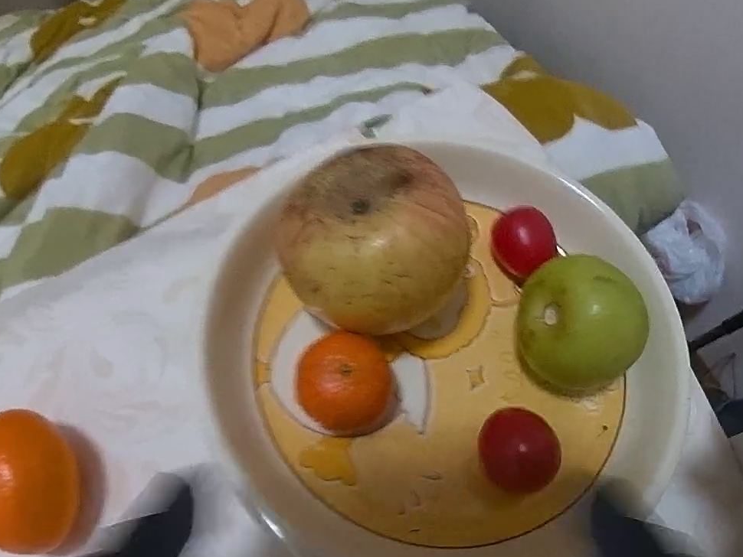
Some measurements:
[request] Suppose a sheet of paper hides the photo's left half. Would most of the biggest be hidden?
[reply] yes
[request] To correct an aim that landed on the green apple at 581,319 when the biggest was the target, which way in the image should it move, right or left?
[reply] left
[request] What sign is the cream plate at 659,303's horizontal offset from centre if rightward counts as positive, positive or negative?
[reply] positive
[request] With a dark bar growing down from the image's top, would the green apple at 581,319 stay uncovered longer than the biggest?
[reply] no
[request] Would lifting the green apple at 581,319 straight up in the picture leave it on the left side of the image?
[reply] no
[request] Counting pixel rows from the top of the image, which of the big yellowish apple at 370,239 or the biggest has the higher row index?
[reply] the biggest
